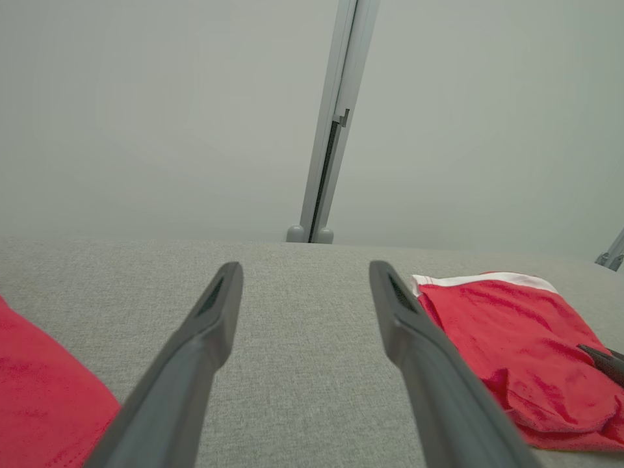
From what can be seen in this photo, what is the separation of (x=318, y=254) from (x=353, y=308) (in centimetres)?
11.7

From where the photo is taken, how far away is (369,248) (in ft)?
1.447

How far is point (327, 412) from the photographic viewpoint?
19.1 cm

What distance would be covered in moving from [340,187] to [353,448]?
594 mm

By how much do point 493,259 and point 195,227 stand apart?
1.878 ft

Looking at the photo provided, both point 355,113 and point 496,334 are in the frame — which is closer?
point 496,334

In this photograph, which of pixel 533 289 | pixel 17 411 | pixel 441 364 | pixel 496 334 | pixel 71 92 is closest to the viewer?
pixel 441 364

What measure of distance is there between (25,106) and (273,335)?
0.605 m

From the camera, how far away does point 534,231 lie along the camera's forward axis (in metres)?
0.905

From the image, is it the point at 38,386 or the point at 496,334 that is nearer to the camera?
the point at 38,386

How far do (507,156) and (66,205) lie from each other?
38.11 inches

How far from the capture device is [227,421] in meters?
0.176

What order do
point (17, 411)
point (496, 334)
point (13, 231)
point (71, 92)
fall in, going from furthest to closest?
point (13, 231) > point (71, 92) > point (496, 334) > point (17, 411)

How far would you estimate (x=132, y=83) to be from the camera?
1.788 ft

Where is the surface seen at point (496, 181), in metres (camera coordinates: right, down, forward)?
(0.456, -0.130, 0.795)

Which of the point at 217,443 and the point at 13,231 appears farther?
the point at 13,231

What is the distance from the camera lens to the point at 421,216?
0.802 m

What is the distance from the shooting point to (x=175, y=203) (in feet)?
2.166

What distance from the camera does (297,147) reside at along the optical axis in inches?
25.98

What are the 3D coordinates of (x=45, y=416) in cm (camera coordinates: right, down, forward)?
(-13.0, 8.9, 14.6)

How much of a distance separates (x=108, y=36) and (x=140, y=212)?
0.308 m

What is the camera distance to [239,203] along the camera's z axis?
0.691 m

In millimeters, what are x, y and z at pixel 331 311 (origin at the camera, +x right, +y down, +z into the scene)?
(16, 68, 280)
